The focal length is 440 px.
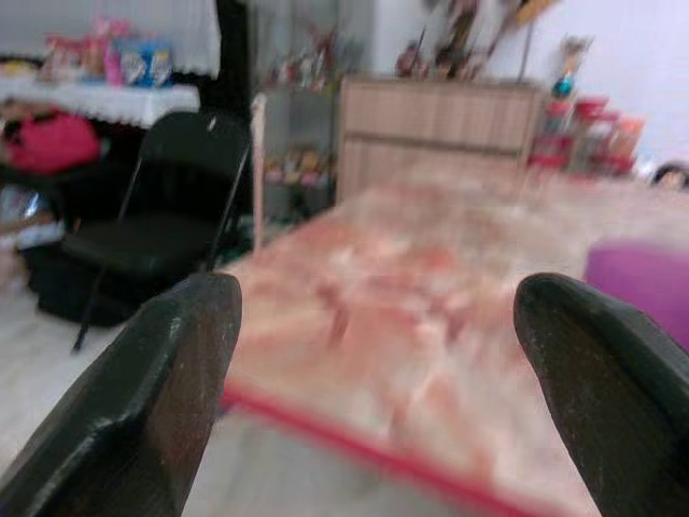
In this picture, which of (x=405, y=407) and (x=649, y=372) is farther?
(x=405, y=407)

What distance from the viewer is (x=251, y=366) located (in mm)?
261

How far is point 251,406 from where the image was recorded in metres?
0.244

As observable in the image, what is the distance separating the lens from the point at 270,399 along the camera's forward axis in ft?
0.784

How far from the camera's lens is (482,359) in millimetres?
284

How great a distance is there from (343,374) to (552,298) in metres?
0.189

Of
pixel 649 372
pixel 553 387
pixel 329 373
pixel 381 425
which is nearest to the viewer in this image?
pixel 649 372

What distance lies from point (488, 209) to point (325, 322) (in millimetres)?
406

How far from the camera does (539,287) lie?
0.093 metres

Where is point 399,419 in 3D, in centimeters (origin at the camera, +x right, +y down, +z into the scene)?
(2.8, 8.4, 23.0)

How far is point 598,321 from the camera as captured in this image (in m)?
0.073

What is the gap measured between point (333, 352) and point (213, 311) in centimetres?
20.7

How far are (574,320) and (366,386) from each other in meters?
0.188

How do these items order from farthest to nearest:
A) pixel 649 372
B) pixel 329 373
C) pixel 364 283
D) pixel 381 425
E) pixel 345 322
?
pixel 364 283
pixel 345 322
pixel 329 373
pixel 381 425
pixel 649 372

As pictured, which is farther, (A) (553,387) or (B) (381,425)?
(B) (381,425)

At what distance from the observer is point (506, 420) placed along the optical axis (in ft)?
0.771

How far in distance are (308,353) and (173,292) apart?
20.5 cm

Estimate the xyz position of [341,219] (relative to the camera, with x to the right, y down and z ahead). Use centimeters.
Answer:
(-0.7, -4.9, 54.2)

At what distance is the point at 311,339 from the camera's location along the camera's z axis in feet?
0.956

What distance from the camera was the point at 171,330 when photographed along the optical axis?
6.6 cm

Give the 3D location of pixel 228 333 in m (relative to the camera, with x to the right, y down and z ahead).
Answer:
(-0.025, 0.015, 0.091)

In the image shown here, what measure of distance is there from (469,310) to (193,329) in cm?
30.1
